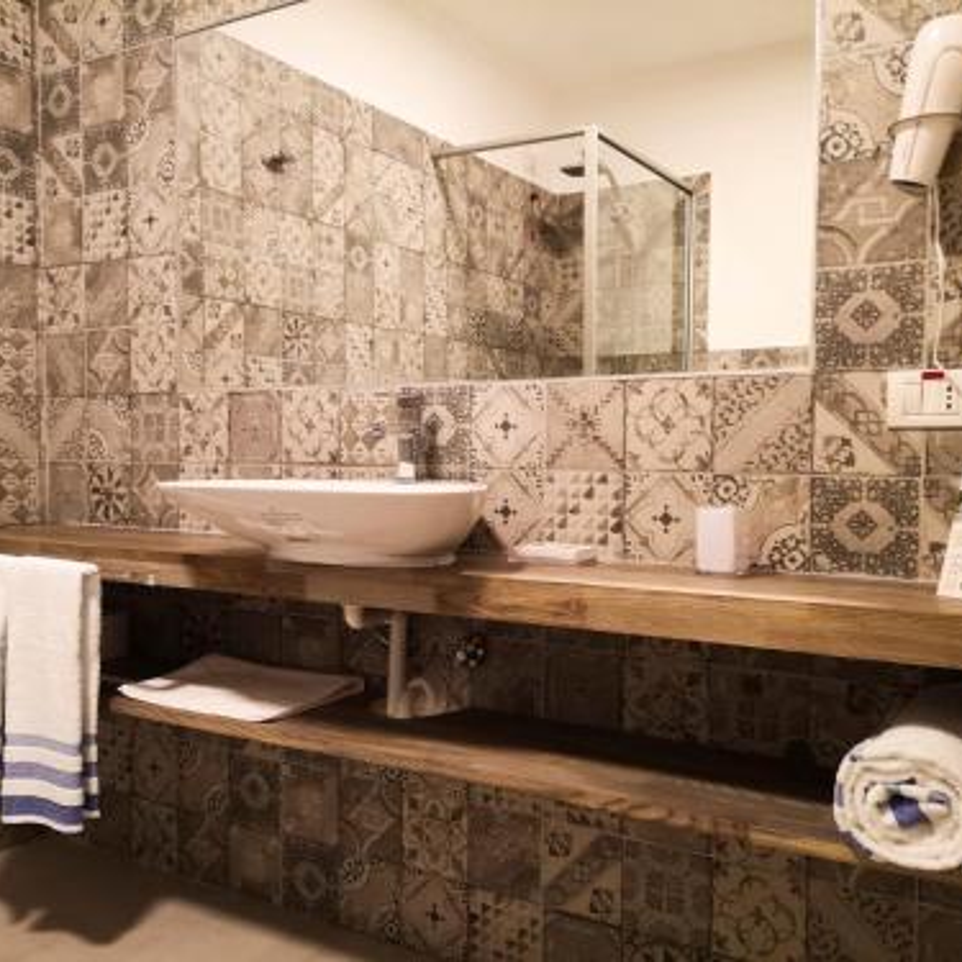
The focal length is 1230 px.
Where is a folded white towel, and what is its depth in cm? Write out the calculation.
Location: (52, 696)
Endpoints: (50, 827), (55, 560)
Size in the image = √((55 - 50)² + (827 - 560)²) = 267 px
True size ≈ 41.2 cm
Distance from the camera = focal length × true size / size in the image = 1230 × 41.2 / 267 = 189.8 cm
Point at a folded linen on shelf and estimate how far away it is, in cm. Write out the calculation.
Location: (242, 688)
Endpoints: (121, 688), (362, 688)
Size in the image = 362 - 121 = 241 px
True size ≈ 38.6 cm
Distance from the camera = focal length × true size / size in the image = 1230 × 38.6 / 241 = 197.0 cm
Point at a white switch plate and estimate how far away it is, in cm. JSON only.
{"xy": [932, 398], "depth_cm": 155.9}
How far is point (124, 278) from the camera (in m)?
2.287
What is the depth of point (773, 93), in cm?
171.9
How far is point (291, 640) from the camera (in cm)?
213.0
